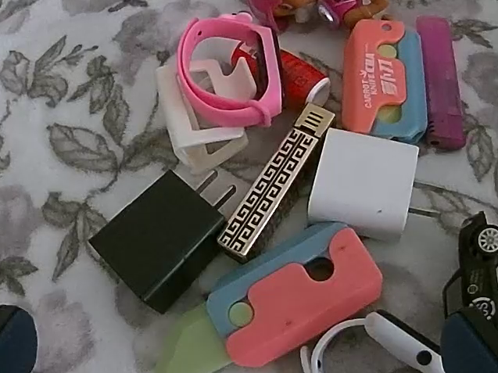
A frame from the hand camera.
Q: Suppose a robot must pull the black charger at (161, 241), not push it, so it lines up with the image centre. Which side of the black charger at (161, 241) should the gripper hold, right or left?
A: right
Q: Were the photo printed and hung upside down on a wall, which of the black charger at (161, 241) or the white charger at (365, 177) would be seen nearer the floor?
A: the white charger
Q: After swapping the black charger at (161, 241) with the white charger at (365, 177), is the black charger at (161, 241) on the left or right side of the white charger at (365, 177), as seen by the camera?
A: right
